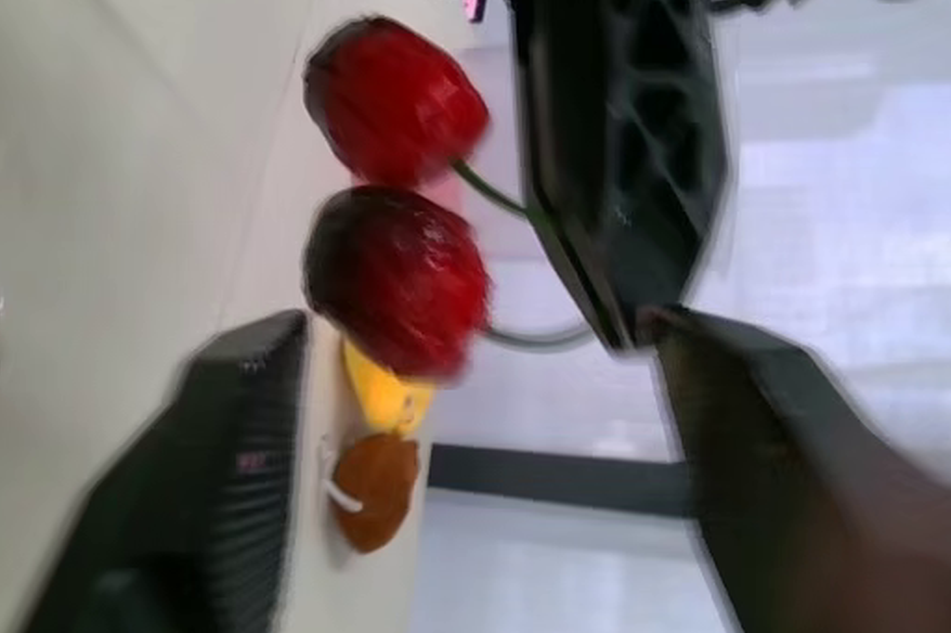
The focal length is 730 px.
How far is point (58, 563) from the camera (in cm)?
6.5
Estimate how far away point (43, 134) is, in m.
0.25
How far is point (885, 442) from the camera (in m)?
0.06
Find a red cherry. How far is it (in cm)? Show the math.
Pixel: (396, 104)
Edge pixels: (340, 27), (441, 172)
Size in pixels = √((441 - 340)² + (172 - 27)²) = 177 px
Physical size ≈ 2.9 cm
Depth = focal length · physical size / size in pixels = 730 · 2.9 / 177 = 12.0 cm
